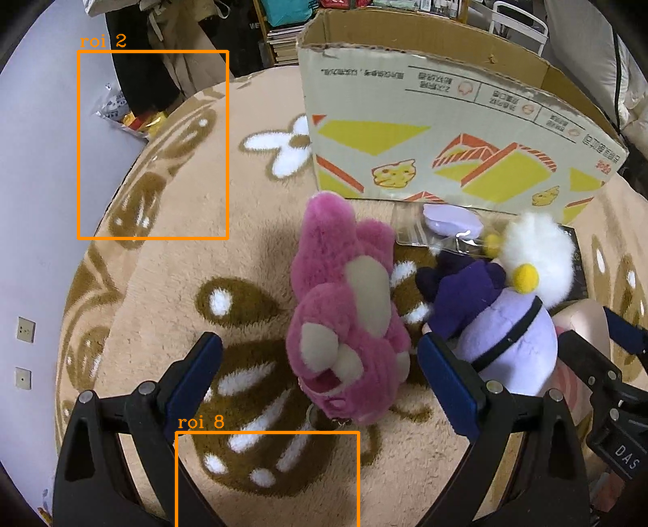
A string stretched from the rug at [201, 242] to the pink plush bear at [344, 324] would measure 135 millimetres.
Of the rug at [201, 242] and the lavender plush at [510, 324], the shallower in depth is the lavender plush.
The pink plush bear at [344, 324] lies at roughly 100 millimetres from the camera.
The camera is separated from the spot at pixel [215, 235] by 179 millimetres.
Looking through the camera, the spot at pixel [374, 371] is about 99 millimetres away.
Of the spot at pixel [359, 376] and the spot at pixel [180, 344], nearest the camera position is the spot at pixel [359, 376].
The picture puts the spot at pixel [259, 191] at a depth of 188 millimetres.
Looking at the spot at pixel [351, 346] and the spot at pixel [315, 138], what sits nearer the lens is the spot at pixel [351, 346].
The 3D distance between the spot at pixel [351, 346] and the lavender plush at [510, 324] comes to 81 millimetres.
